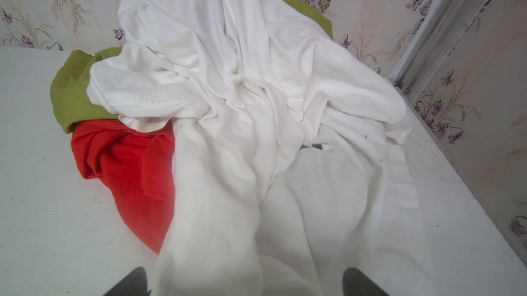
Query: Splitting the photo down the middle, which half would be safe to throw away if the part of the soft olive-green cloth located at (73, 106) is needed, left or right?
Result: right
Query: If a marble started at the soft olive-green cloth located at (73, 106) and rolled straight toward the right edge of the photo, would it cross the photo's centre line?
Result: yes
